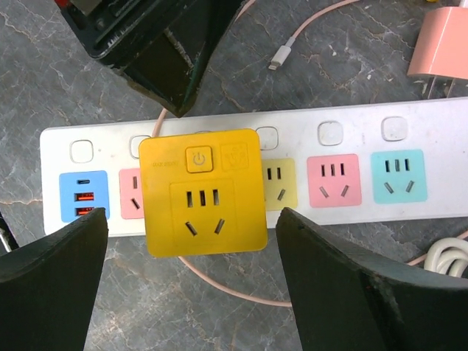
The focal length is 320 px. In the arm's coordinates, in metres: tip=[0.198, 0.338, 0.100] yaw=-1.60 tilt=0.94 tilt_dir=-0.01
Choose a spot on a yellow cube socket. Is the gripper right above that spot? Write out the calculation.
Yellow cube socket: at (200, 167)
Where the gripper would land: (192, 213)
Gap right in the picture ~ 0.004 m
Gap up in the picture ~ 0.021 m
Picture right, in the arm's axes = (cos(yaw), sin(yaw)) = (cos(-1.60), sin(-1.60)) = (-0.029, -1.000)
Picture up, in the arm's axes = (-sin(yaw), cos(yaw)) = (1.000, -0.029)
Move = gap right * picture right + gap up * picture up = 0.004 * (-0.029, -1.000) + 0.021 * (1.000, -0.029) = (0.021, -0.005) m
Goal = tip + move = (0.198, 0.338) + (0.021, -0.005) = (0.219, 0.333) m
Length of the move = sqrt(0.021**2 + (-0.005)**2) = 0.022 m
Lined up (within 0.02 m)? 0.022 >= 0.02, so no
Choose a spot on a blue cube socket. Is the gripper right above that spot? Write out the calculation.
Blue cube socket: at (85, 195)
Where the gripper would land: (192, 213)
Gap right in the picture ~ -0.076 m
Gap up in the picture ~ 0.008 m
Picture right, in the arm's axes = (cos(yaw), sin(yaw)) = (cos(-1.60), sin(-1.60)) = (-0.029, -1.000)
Picture up, in the arm's axes = (-sin(yaw), cos(yaw)) = (1.000, -0.029)
Move = gap right * picture right + gap up * picture up = -0.076 * (-0.029, -1.000) + 0.008 * (1.000, -0.029) = (0.010, 0.076) m
Goal = tip + move = (0.198, 0.338) + (0.010, 0.076) = (0.208, 0.414) m
Length of the move = sqrt(0.010**2 + 0.076**2) = 0.077 m
Lined up (within 0.02 m)? 0.077 >= 0.02, so no
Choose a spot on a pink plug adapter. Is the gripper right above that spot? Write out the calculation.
Pink plug adapter: at (460, 31)
Where the gripper would land: (192, 213)
Gap right in the picture ~ 0.177 m
Gap up in the picture ~ 0.116 m
Picture right, in the arm's axes = (cos(yaw), sin(yaw)) = (cos(-1.60), sin(-1.60)) = (-0.029, -1.000)
Picture up, in the arm's axes = (-sin(yaw), cos(yaw)) = (1.000, -0.029)
Move = gap right * picture right + gap up * picture up = 0.177 * (-0.029, -1.000) + 0.116 * (1.000, -0.029) = (0.111, -0.180) m
Goal = tip + move = (0.198, 0.338) + (0.111, -0.180) = (0.309, 0.158) m
Length of the move = sqrt(0.111**2 + (-0.180)**2) = 0.211 m
Lined up (within 0.02 m)? 0.211 >= 0.02, so no
